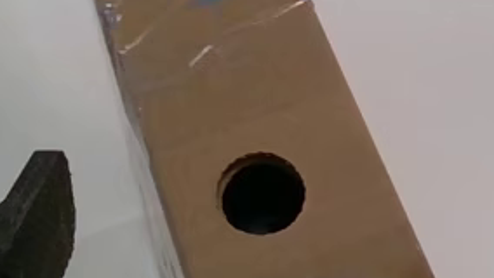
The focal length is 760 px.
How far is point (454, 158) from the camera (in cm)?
42.9
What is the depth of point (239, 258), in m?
0.156
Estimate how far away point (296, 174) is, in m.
0.164
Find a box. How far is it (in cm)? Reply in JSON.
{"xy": [275, 214], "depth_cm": 17.2}
